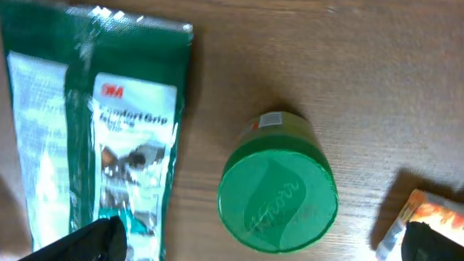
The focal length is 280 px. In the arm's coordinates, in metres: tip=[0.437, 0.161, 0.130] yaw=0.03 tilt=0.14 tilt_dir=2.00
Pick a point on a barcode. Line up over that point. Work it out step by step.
Barcode: at (272, 118)
Spot straight below the gripper: (261, 172)
Offset right in the picture ≈ 0.005 m
Offset up in the picture ≈ 0.014 m
Picture right, in the arm's axes = (cos(yaw), sin(yaw)) = (cos(0.03), sin(0.03)) = (1.000, 0.030)
Picture up, in the arm's axes = (-sin(yaw), cos(yaw)) = (-0.030, 1.000)
Move = offset right * picture right + offset up * picture up = 0.005 * (1.000, 0.030) + 0.014 * (-0.030, 1.000) = (0.005, 0.014) m
Target = tip + move = (0.437, 0.161) + (0.005, 0.014) = (0.442, 0.175) m
Length of the move = sqrt(0.005^2 + 0.014^2) = 0.015 m
Already lined up (within 0.02 m)? 0.015 < 0.02, so yes
